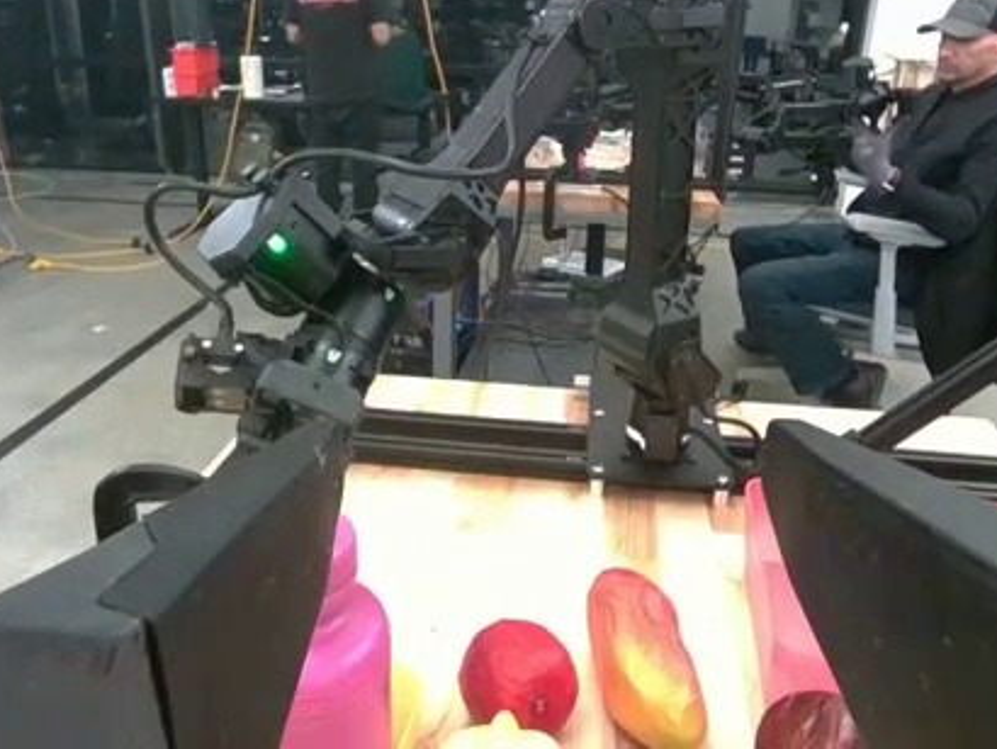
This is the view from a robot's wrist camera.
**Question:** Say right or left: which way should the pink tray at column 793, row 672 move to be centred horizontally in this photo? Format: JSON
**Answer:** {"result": "left"}

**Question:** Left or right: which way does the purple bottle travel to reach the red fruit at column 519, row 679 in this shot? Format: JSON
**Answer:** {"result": "right"}

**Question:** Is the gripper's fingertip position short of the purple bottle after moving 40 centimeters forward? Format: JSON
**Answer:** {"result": false}

